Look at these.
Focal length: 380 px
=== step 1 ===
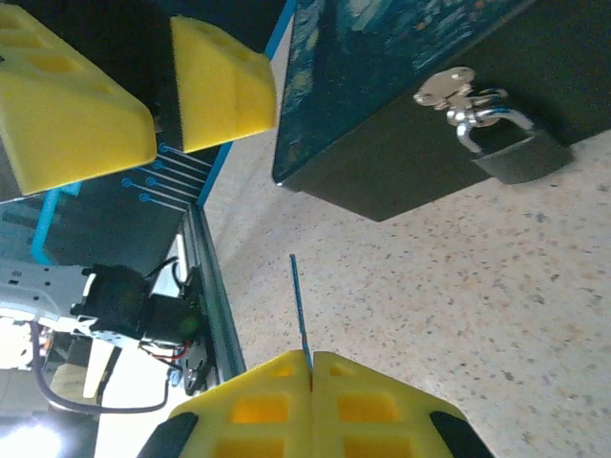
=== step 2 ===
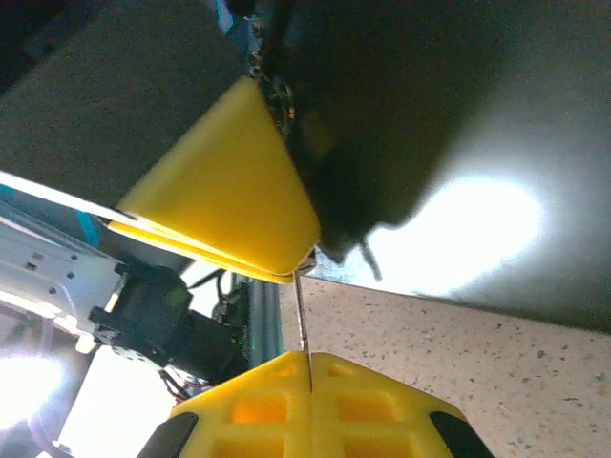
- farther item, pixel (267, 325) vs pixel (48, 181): pixel (267, 325)
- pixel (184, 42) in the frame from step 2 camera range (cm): 6.8
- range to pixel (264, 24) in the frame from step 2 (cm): 10.3
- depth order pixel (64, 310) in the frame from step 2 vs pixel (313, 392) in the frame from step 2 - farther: pixel (64, 310) in the frame from step 2
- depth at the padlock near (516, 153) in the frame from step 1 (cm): 16.0
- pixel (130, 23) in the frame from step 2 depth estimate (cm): 6.6
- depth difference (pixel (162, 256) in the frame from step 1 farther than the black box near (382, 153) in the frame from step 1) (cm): 62.4
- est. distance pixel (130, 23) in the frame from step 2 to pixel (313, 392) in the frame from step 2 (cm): 7.5
